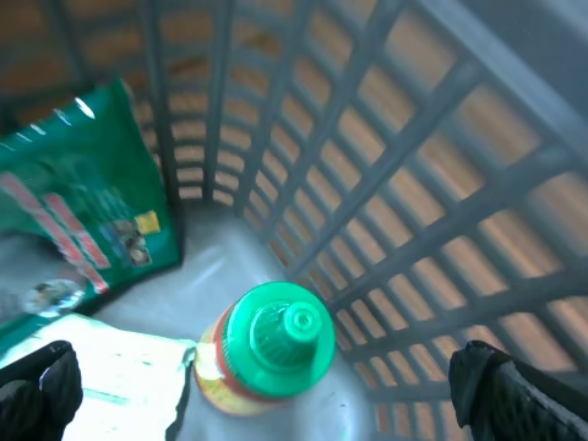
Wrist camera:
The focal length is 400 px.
Lateral offset, tool tip to the green packet (mm)? Roughly is fine.
Probably 120 mm left.
How far should I advance the hand so its fingertips are level with the green packet (mm)? Roughly is fine.
That'd be 106 mm.
Estimate the distance from the fingertips to the bottle. [mm] Roughly is fine.
35 mm, roughly.
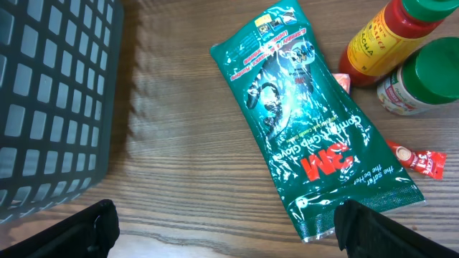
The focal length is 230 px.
Lateral offset, tool tip to the green packet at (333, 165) (mm)? Roughly is fine.
Probably 122 mm right.
How far should I advance the hand so its fingertips are level with the green packet (mm)? Roughly is fine.
That'd be 155 mm.
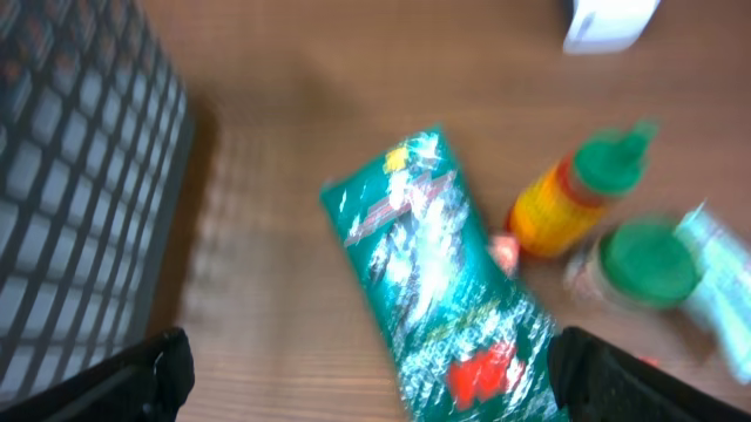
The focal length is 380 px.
Lateral offset, tool tip to the green packet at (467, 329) (mm)? Roughly is fine.
Probably 74 mm right.
How far should I advance the hand so its fingertips are level with the green packet (mm)? Roughly is fine.
That'd be 165 mm.
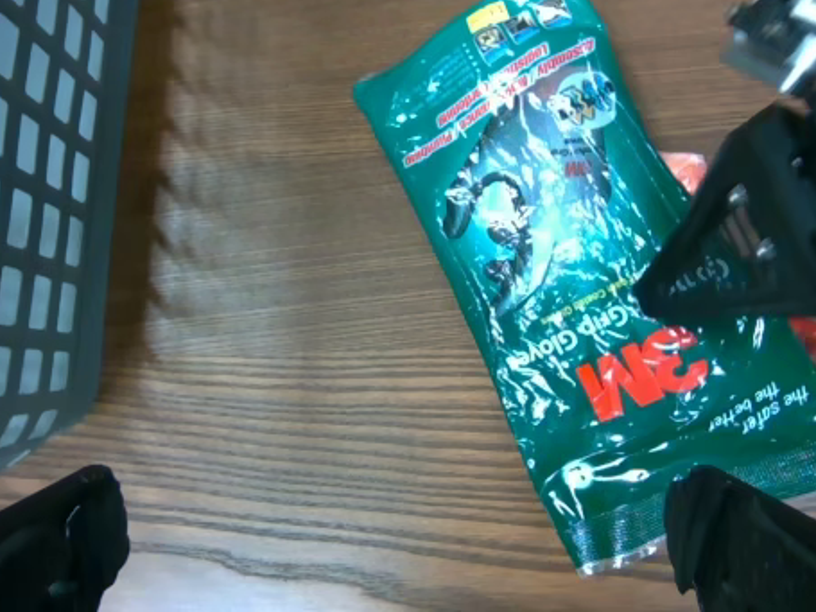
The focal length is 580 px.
Lateral offset, tool tip to the green packet (mm)? Roughly is fine.
Probably 113 mm right.
How far should I advance the hand so its fingertips are level with the green packet (mm)? Roughly is fine.
That'd be 155 mm.
